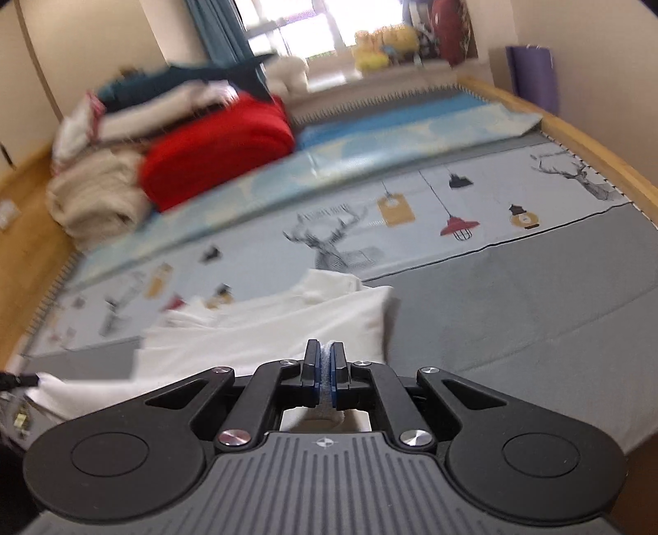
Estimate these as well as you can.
How far would I have to move to get from point (374, 385) to point (240, 39) in a straight line (centimetres)? Roughly is fine. Tell me briefly.
Around 221 centimeters.

Which of point (388, 258) or point (477, 299) is the shorter distance from the camera? Tell me briefly.
Point (477, 299) is closer.

Tell me which of point (173, 231) and point (240, 39) sits nearer to the lens. Tell me briefly.
Pretty sure it's point (173, 231).

